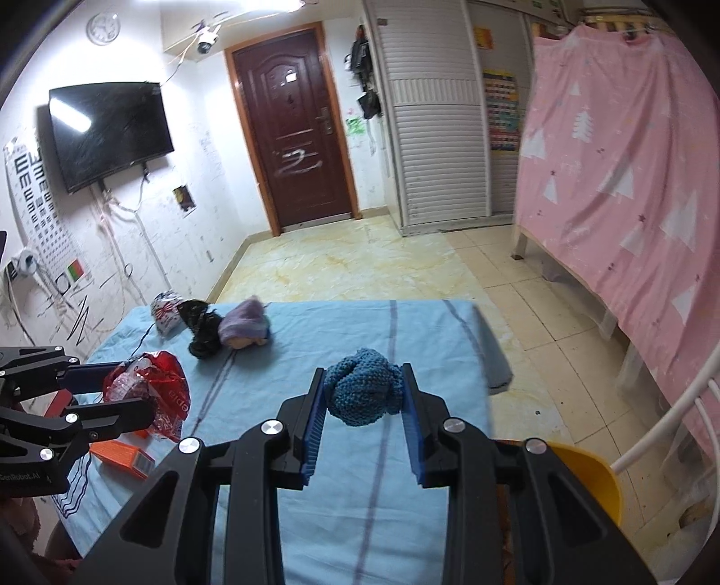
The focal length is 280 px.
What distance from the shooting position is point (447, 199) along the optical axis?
1964mm

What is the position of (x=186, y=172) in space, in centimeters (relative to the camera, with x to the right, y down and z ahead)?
(-127.8, -98.2, 154.0)

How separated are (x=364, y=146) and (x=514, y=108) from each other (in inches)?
54.04

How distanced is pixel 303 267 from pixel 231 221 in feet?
3.188

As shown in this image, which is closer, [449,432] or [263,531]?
[263,531]

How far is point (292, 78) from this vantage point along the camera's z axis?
69.66 inches

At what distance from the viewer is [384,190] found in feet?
7.934

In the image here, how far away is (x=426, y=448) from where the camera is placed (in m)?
0.073

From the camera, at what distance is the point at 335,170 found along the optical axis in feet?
7.717

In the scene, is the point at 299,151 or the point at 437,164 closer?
the point at 437,164

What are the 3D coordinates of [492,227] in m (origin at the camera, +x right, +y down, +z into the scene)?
(1.105, -0.663, 2.073)

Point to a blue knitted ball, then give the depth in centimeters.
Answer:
[364,392], 9.9 centimeters

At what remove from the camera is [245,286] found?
6.380 ft

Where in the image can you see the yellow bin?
[589,481]

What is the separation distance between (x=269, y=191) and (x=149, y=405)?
269.7 centimetres

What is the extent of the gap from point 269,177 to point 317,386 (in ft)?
8.864

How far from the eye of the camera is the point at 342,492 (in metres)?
0.150

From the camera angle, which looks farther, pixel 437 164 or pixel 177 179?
pixel 437 164

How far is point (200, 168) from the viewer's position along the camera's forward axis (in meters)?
1.746
